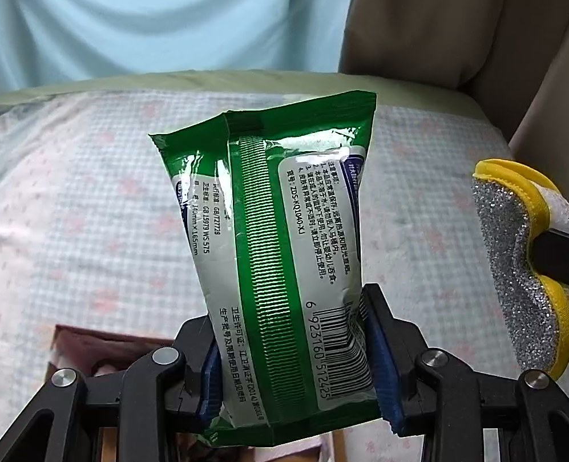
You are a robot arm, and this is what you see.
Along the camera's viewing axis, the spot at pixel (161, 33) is 35.0 in out.
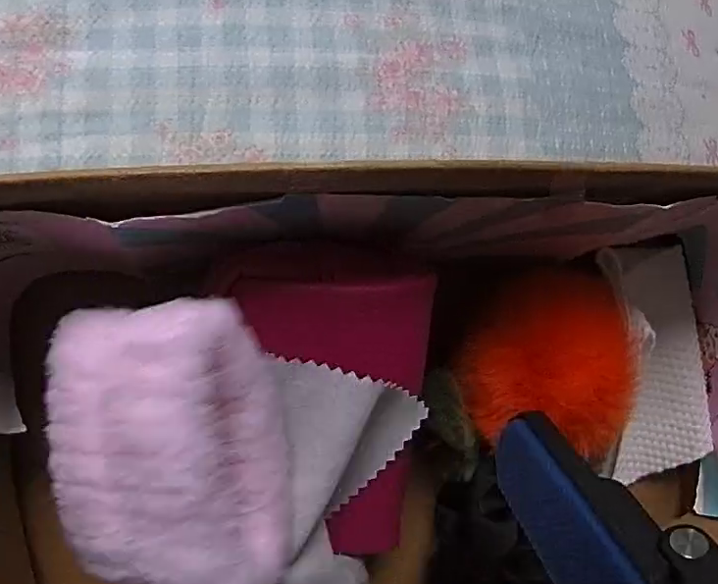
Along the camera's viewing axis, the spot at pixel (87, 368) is 5.5 in out.
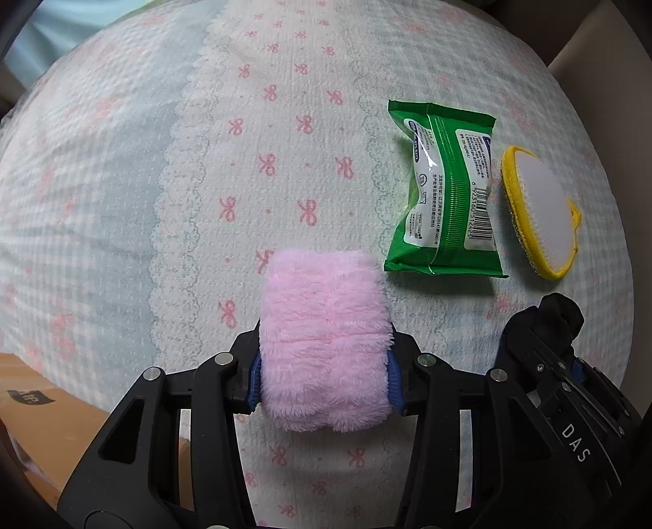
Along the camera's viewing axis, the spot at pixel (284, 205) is 5.6 in out.
